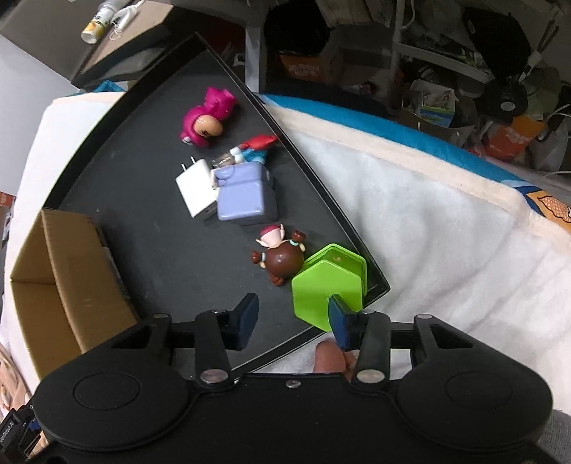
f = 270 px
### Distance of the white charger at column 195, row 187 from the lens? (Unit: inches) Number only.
8.6

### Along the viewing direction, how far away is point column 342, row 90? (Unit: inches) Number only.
18.5

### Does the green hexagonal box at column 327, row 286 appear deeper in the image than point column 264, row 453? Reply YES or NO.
YES.

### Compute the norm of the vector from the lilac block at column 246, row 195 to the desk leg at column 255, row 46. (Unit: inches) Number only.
18.9

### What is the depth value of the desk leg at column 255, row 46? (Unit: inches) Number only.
18.5

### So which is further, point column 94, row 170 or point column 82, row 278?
point column 94, row 170

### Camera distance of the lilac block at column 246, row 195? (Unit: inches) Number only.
7.3

